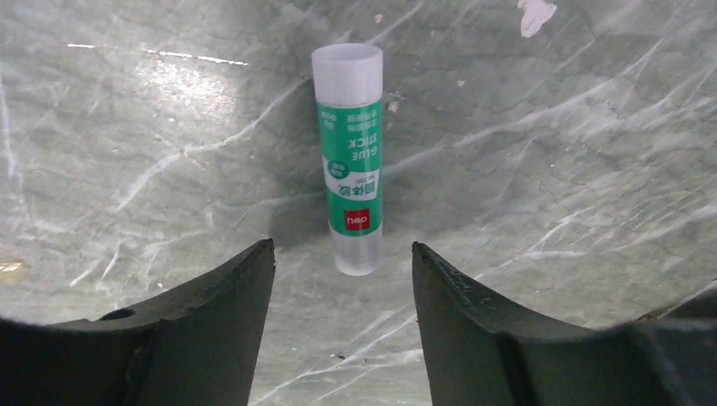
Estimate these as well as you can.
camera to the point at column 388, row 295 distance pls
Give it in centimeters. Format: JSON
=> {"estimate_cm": 18}
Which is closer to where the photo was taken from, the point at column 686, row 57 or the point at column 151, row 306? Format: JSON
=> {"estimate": "point at column 151, row 306"}
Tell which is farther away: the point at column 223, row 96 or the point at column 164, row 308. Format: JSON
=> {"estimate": "point at column 223, row 96"}
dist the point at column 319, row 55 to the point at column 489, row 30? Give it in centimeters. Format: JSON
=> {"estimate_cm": 5}
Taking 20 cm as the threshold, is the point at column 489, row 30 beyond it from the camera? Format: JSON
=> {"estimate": false}
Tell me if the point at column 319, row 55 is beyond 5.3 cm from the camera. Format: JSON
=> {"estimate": true}
